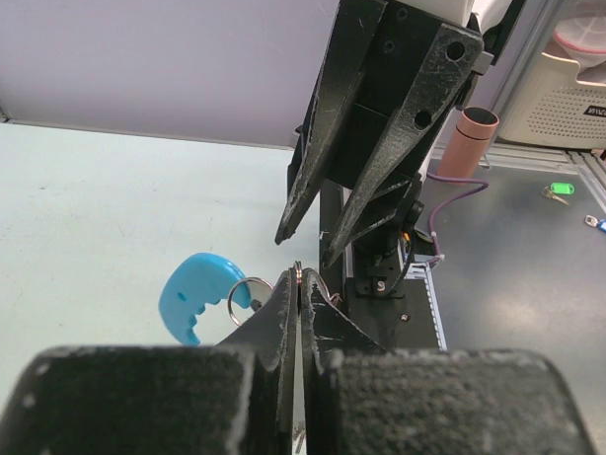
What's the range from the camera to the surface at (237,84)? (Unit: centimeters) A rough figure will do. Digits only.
77
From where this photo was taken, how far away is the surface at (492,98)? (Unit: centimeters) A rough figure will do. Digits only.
82
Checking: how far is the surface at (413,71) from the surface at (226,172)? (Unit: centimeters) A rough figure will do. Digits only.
56
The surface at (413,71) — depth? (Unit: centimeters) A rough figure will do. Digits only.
19
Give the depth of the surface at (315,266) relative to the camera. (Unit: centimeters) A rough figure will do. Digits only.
58
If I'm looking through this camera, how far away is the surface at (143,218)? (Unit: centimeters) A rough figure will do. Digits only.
62
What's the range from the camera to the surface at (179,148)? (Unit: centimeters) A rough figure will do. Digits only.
76
